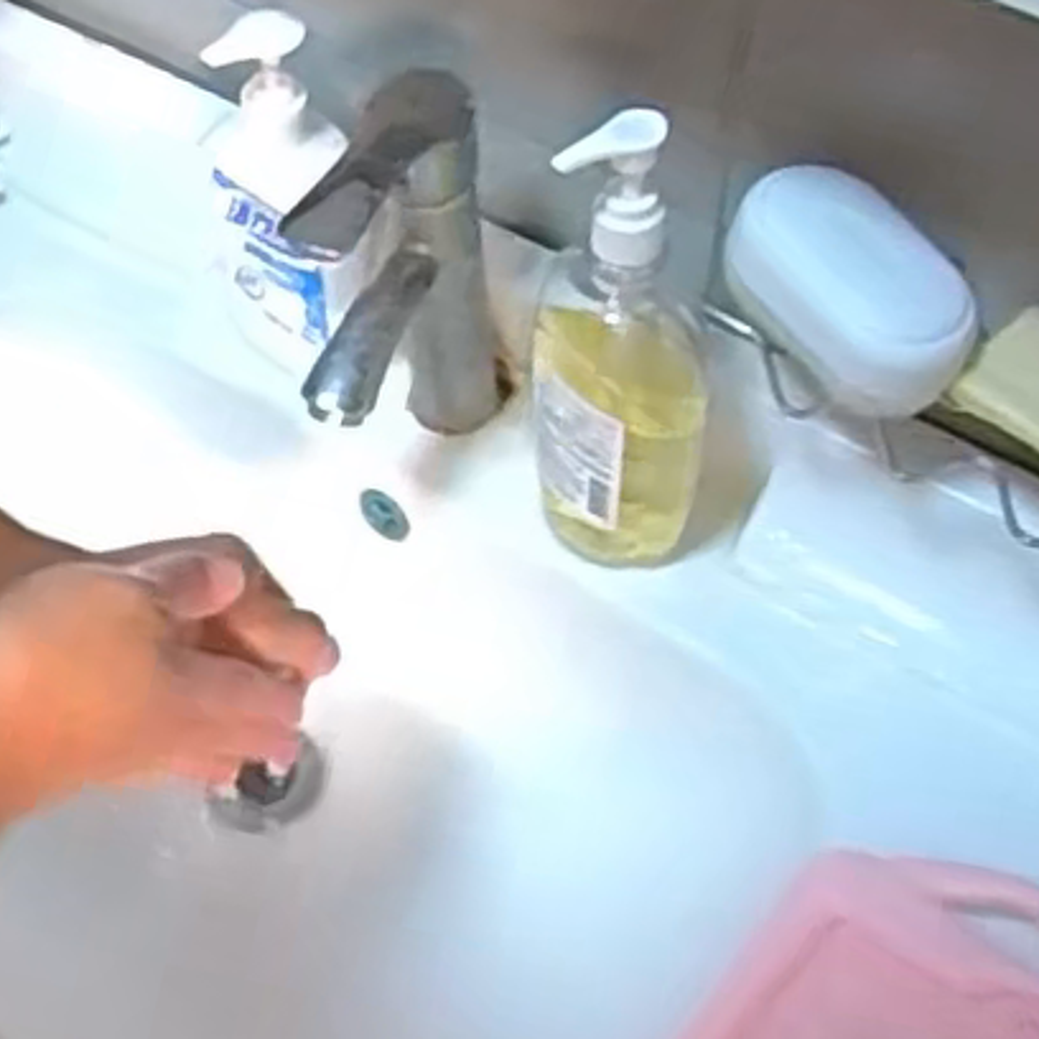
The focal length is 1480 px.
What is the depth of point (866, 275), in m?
0.51
